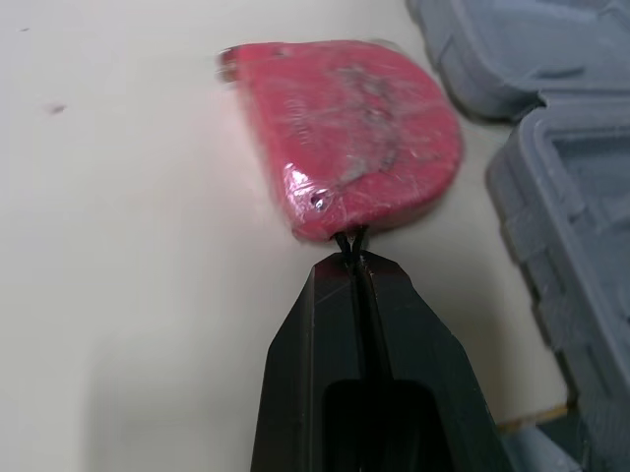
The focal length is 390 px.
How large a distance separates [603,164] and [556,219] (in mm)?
48

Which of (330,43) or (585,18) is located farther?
(585,18)

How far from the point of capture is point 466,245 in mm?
109

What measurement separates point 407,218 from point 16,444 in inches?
3.86

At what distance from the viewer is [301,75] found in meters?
0.104

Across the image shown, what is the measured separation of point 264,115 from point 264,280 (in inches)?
1.64

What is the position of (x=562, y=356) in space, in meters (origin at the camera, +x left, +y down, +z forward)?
(-0.067, 0.034, 0.103)

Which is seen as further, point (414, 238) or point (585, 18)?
point (585, 18)

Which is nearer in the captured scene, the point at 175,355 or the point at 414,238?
the point at 175,355

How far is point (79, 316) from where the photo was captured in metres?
0.084

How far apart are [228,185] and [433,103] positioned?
0.062m

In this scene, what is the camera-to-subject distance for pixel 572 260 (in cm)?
9.3

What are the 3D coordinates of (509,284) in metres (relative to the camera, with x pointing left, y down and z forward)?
(-0.055, 0.015, 0.108)

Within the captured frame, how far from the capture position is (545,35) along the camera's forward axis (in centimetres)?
15.5

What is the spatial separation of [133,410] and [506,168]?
113mm

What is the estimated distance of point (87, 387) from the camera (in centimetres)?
7.9

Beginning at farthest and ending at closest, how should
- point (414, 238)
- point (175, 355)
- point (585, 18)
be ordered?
point (585, 18) > point (414, 238) > point (175, 355)

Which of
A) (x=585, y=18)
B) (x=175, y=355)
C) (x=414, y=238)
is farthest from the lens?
(x=585, y=18)

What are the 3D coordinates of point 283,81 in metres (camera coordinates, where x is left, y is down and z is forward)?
(0.008, -0.040, 0.102)

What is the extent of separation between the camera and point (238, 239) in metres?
0.097

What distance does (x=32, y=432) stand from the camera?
7.5 centimetres

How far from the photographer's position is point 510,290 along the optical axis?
107 mm

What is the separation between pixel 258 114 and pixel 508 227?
0.079m
